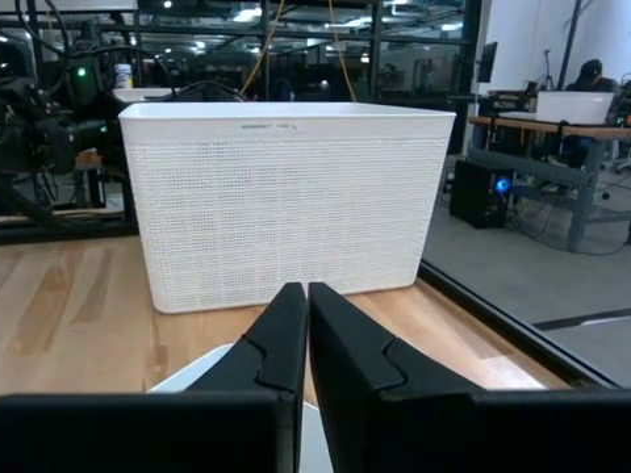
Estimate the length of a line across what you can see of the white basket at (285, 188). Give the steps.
Real size ~ 33.5 cm
Edges: (136, 207), (431, 207)
Size in the image = 431 - 136 = 295 px
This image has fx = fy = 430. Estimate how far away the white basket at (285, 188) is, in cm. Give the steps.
Depth = focal length * real size / size in the image = 430 * 33.5 / 295 = 48.8 cm
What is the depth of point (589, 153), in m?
2.970
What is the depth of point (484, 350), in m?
0.425
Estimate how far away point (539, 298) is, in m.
2.440
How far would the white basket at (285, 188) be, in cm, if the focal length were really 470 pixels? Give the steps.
Depth = focal length * real size / size in the image = 470 * 33.5 / 295 = 53.4 cm
